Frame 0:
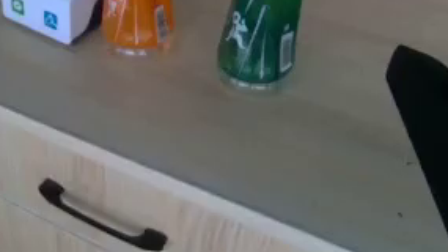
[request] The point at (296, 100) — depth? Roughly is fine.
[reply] 0.51 metres
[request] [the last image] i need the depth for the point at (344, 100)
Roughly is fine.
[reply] 0.51 metres
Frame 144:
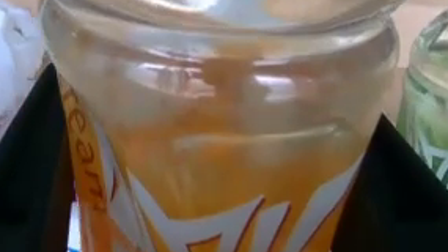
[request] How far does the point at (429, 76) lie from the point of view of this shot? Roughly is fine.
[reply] 0.26 metres
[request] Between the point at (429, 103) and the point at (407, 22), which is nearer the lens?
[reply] The point at (429, 103)
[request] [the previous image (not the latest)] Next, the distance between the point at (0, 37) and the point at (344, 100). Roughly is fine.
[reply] 0.36 metres
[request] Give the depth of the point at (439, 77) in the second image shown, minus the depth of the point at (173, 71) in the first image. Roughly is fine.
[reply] -0.26 metres
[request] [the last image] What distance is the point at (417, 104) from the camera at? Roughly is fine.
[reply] 0.26 metres
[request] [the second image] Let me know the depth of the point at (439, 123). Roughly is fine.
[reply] 0.26 metres
